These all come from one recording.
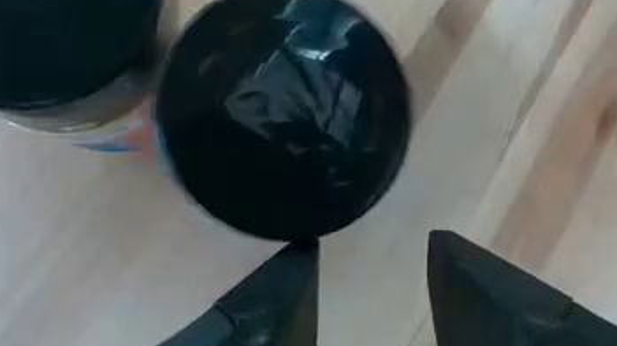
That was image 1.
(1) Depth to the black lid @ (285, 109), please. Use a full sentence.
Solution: The camera sees the black lid @ (285, 109) at a depth of 9.6cm.
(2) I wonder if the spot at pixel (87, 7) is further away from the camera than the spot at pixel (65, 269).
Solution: no
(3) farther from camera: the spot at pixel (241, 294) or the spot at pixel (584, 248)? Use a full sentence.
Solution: Seen from the camera, of the spot at pixel (241, 294) and the spot at pixel (584, 248) the further one is the spot at pixel (584, 248).
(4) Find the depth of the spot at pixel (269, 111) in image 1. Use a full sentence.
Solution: The camera's distance to the spot at pixel (269, 111) in image 1 comes out to 9.5cm.
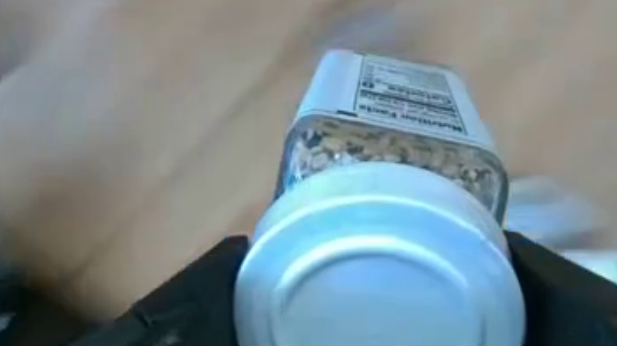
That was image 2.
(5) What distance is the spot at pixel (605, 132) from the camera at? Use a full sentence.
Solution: The spot at pixel (605, 132) appears at a camera distance of 37.8cm.
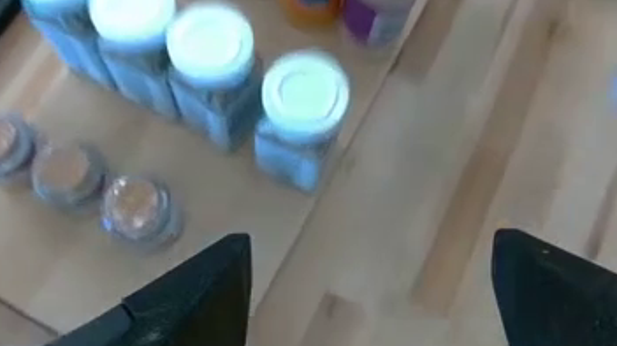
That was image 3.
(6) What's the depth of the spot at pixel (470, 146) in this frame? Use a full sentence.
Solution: In camera coordinates, the spot at pixel (470, 146) has a depth of 44.9cm.
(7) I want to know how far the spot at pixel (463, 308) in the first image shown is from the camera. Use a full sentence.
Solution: Along the camera's viewing axis, the spot at pixel (463, 308) in the first image shown is 8.5cm out.
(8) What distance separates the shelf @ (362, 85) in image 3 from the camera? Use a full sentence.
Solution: The range from the camera to the shelf @ (362, 85) in image 3 is 40.8cm.
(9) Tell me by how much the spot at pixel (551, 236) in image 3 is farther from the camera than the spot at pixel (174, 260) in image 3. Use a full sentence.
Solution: With the spot at pixel (174, 260) in image 3 set to zero depth, the spot at pixel (551, 236) in image 3 sits at 6.6cm.
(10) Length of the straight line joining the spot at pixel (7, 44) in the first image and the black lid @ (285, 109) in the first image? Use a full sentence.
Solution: The actual distance between the spot at pixel (7, 44) in the first image and the black lid @ (285, 109) in the first image is close to 4.5cm.
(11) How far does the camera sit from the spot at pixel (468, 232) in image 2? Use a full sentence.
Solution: The depth of the spot at pixel (468, 232) in image 2 is 7.9cm.
